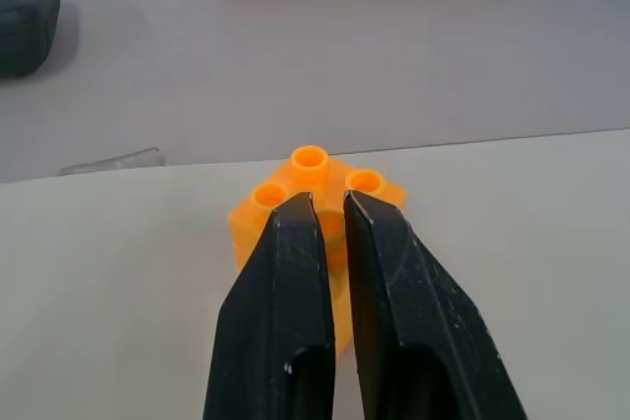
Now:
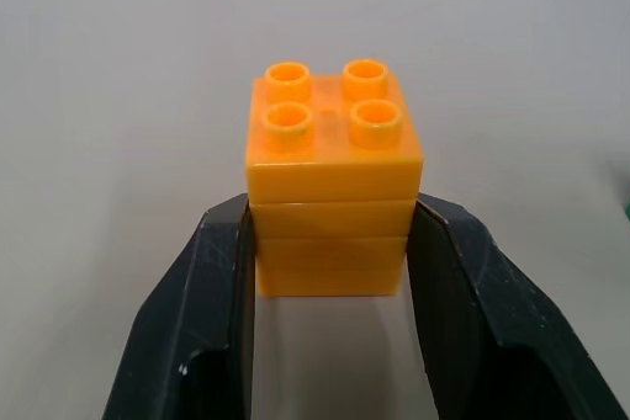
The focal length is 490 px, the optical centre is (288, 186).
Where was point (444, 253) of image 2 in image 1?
on the gripper
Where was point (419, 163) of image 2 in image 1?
moved
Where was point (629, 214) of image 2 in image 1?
out of view
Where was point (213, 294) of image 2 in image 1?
on the gripper
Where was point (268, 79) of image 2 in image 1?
moved
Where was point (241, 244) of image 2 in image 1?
on the gripper
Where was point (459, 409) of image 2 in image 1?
on the gripper
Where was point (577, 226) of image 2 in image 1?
out of view
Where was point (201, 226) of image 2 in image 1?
on the gripper
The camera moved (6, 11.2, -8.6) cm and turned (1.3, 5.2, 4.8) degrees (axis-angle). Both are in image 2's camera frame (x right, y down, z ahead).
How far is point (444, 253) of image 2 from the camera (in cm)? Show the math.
Same point in image 1: it moves with the camera, so can't triangulate
Depth by eye ≈ 8.1 cm
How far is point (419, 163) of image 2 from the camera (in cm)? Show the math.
Same point in image 1: it moved, so can't triangulate
Depth by eye ≈ 8.3 cm
